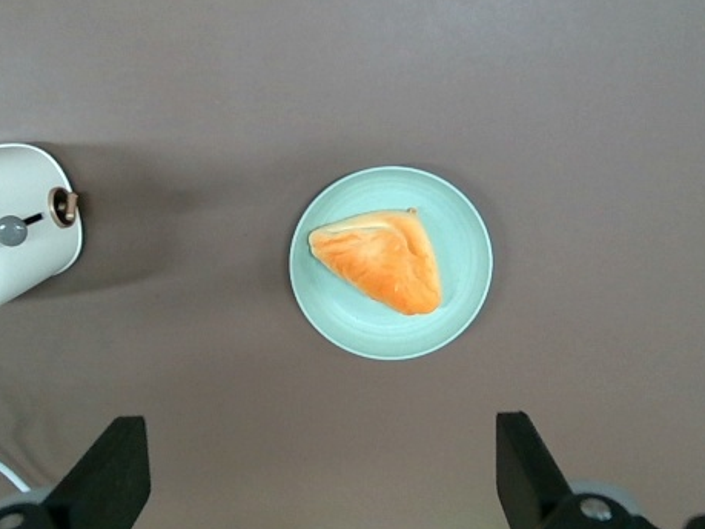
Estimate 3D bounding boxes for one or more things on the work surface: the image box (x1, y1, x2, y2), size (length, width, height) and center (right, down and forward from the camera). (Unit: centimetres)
- teal plate: [289, 166, 493, 360]; [19.6, 19.3, 1.8]; [3.8, 0.0, 59.9] cm

